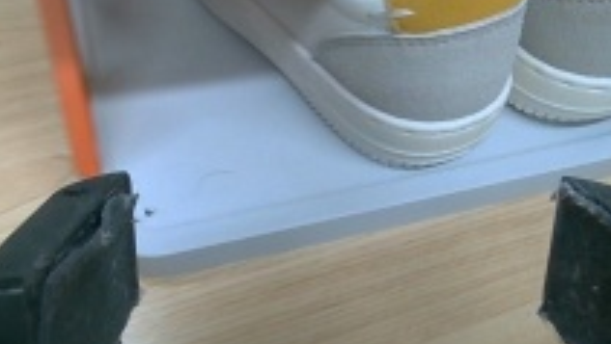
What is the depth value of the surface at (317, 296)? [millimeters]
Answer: Approximately 187 millimeters.
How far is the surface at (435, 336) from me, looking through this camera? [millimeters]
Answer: Somewhere near 183 millimeters.
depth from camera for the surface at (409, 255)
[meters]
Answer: That's 0.198 meters.
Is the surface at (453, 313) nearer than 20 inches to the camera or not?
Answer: yes
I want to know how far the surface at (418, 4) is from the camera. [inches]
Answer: It's about 6.5 inches away.
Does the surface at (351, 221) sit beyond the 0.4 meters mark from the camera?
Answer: no
